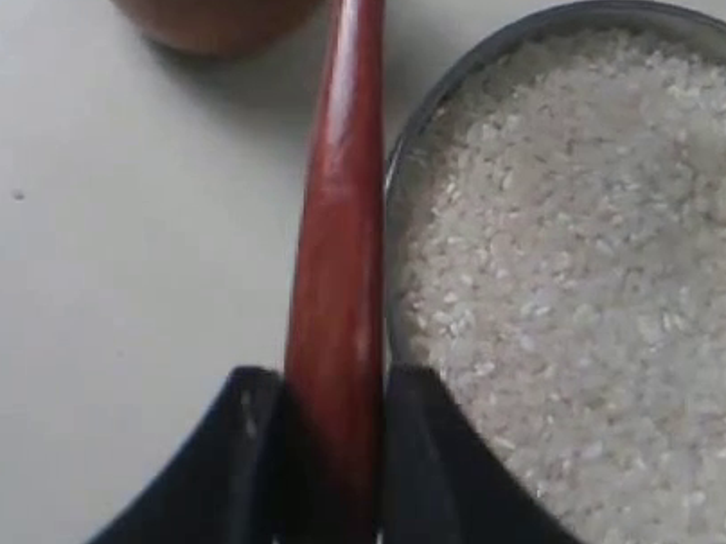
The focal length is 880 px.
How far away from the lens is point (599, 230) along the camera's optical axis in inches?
8.43

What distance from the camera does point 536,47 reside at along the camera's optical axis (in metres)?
0.227

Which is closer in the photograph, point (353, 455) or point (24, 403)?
point (353, 455)

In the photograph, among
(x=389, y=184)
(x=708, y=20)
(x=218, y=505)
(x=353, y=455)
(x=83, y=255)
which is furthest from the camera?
(x=83, y=255)

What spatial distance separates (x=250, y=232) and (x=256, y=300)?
0.020 metres

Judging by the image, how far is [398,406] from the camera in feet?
0.347

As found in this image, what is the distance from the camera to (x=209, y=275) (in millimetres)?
255

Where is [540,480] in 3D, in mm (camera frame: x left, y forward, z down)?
(-40, 208, 47)

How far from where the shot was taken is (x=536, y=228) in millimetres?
212

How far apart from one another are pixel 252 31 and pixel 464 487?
172 mm

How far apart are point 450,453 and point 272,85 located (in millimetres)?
196

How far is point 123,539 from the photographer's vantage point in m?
0.077

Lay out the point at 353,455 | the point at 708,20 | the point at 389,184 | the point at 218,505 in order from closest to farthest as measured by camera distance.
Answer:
the point at 218,505, the point at 353,455, the point at 389,184, the point at 708,20

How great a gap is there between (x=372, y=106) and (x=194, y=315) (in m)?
0.149

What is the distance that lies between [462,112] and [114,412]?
0.404 ft

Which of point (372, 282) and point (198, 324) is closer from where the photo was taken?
point (372, 282)

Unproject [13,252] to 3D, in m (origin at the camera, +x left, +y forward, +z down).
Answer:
(0.098, 0.248, -0.006)

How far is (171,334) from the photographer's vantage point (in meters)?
0.250

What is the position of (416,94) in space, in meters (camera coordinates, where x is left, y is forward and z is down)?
(-0.017, 0.280, -0.057)

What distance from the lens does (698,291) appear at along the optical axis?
22.8 centimetres

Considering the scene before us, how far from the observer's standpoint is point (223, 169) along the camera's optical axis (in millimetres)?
262

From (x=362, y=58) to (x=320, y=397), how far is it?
0.045 meters
